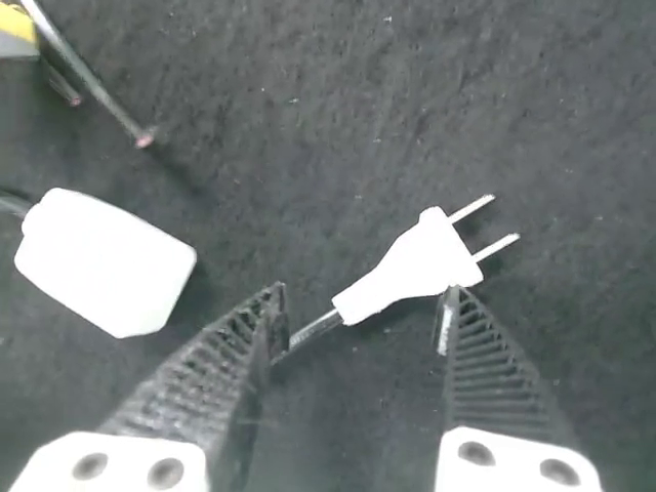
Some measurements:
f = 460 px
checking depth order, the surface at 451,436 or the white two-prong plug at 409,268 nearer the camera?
The surface at 451,436.

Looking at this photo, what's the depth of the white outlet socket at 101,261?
14.0 centimetres.

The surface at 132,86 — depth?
15.9 centimetres.

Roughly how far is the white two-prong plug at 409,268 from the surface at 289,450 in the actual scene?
6.8 centimetres.

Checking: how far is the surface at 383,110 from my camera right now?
14.5 centimetres.

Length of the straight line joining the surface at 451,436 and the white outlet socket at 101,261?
11.1 centimetres.

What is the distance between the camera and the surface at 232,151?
15.2 centimetres.

